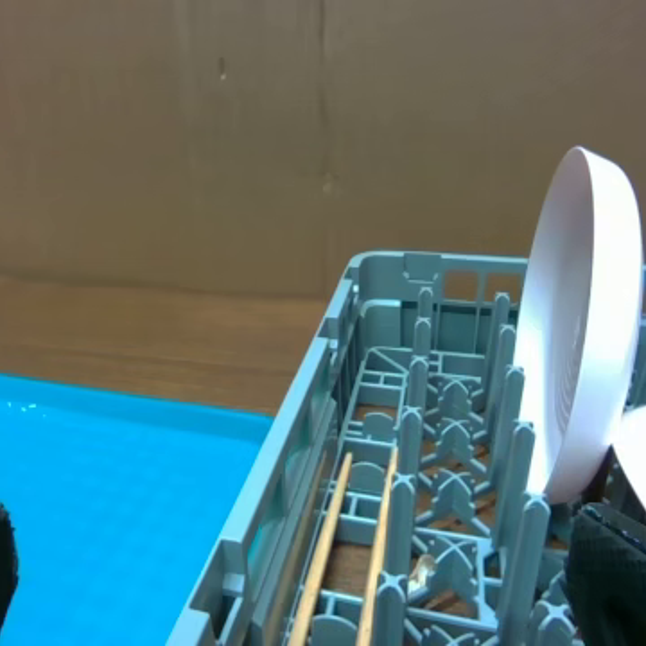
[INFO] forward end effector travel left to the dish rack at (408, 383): 0.304 meters.
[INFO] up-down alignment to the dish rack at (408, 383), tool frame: 0.151 meters down.
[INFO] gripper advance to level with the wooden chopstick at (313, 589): 0.128 meters.
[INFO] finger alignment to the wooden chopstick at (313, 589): 0.011 meters to the right, then 0.162 meters down.
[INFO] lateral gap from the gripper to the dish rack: 0.086 meters to the right.
